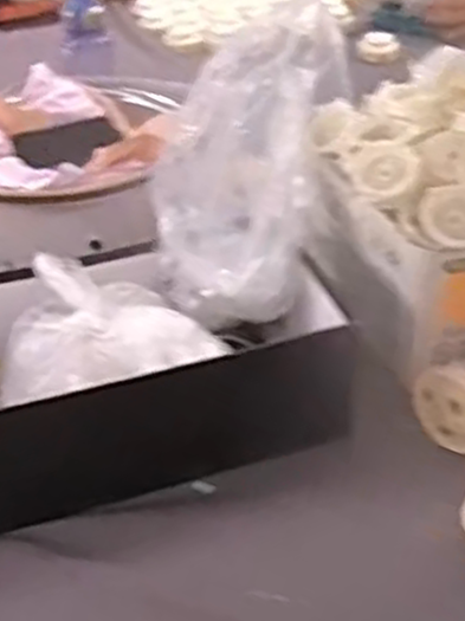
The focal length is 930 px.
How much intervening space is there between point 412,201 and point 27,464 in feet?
1.18

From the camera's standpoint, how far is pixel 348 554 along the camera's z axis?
2.254ft

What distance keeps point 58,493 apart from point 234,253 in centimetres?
24.9

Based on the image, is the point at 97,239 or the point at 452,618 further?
the point at 97,239

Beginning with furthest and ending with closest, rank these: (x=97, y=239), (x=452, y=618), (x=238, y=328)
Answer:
(x=97, y=239) → (x=238, y=328) → (x=452, y=618)

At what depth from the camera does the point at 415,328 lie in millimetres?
774

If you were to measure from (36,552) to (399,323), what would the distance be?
33.7 cm

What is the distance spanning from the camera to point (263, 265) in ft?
2.53

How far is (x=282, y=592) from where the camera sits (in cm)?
65.6

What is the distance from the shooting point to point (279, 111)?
866 millimetres

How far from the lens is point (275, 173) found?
80.2cm

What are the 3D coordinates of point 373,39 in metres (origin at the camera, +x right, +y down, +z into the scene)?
(0.220, -0.423, 1.428)

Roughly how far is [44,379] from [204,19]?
103.8 centimetres

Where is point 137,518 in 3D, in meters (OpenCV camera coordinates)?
(-0.071, 0.153, 0.704)

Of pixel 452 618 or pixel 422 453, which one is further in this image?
pixel 422 453

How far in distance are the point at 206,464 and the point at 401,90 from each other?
358 mm

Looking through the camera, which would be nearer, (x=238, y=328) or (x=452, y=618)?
(x=452, y=618)

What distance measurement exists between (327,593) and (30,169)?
0.51m

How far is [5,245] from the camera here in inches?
38.18

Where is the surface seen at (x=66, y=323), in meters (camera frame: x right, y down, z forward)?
(-0.127, 0.009, 0.711)

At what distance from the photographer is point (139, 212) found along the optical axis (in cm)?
89.5

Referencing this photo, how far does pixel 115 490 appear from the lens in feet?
2.32

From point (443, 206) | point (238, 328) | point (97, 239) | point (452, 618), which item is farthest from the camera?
point (97, 239)
